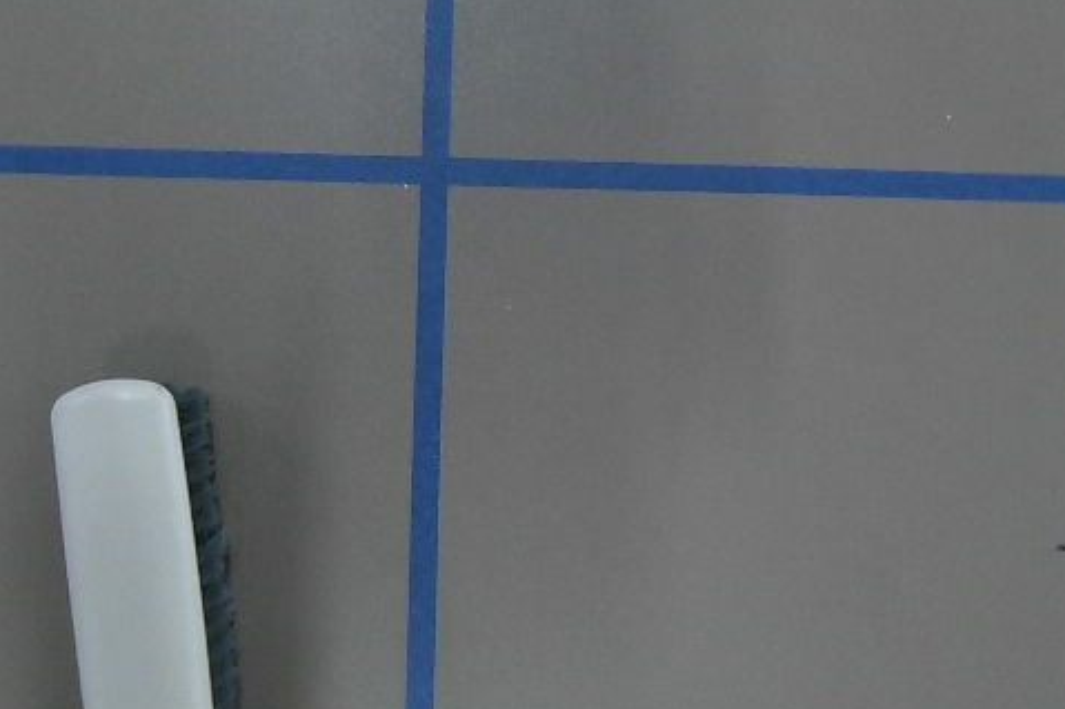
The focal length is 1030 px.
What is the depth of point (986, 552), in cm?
37.1
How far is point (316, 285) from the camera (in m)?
0.368
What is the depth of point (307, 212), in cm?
36.9
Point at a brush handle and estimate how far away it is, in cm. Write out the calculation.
Location: (130, 554)
Opposite edges: (83, 691), (207, 677)
Size in the image = sqrt((207 - 83)**2 + (691 - 677)**2) = 125 px
Physical size ~ 3.7 cm
Depth = focal length * physical size / size in the image = 1030 * 3.7 / 125 = 30.5 cm
